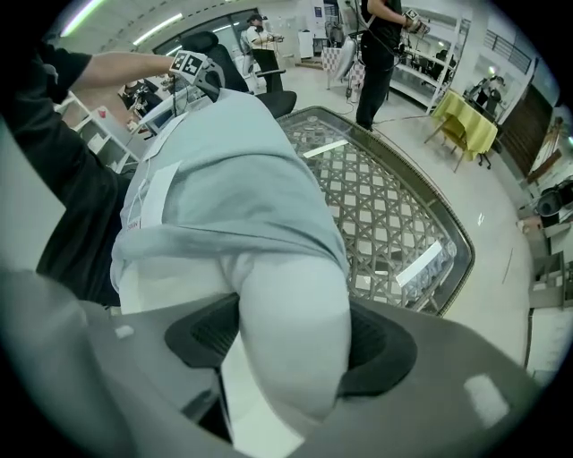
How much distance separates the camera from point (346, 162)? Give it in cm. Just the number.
27.7

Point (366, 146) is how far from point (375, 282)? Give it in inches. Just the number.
12.5

